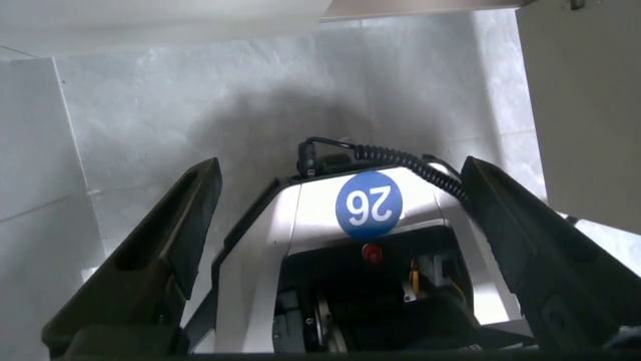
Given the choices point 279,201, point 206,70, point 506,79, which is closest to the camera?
point 279,201

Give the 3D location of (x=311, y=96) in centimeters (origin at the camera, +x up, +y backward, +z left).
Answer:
(16.8, -62.8, 1.2)

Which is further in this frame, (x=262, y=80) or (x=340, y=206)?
(x=262, y=80)

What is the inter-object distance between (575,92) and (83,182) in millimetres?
847

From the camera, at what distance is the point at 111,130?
1.883 ft

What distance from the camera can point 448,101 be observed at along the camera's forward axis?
0.685 metres

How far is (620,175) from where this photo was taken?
48.7cm

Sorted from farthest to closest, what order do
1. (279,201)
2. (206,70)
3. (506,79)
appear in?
(506,79) → (206,70) → (279,201)

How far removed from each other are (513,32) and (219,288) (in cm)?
75.4

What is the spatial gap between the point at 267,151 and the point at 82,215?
0.351 meters

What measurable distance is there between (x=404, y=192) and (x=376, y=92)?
0.900 ft

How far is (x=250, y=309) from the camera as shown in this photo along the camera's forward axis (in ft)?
1.535

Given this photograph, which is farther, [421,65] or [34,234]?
[421,65]

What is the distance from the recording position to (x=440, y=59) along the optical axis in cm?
66.2

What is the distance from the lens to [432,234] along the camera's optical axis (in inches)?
19.06

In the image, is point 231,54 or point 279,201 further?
point 231,54

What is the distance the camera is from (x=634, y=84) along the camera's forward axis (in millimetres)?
427

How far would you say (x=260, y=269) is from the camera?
1.490ft

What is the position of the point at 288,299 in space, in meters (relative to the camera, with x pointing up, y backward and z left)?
(-0.171, -0.482, 0.043)

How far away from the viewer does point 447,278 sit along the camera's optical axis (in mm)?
519

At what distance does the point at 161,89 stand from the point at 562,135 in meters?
0.705

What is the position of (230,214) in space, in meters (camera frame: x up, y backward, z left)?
(-0.060, -0.654, 0.175)

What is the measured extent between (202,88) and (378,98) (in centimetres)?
33.5
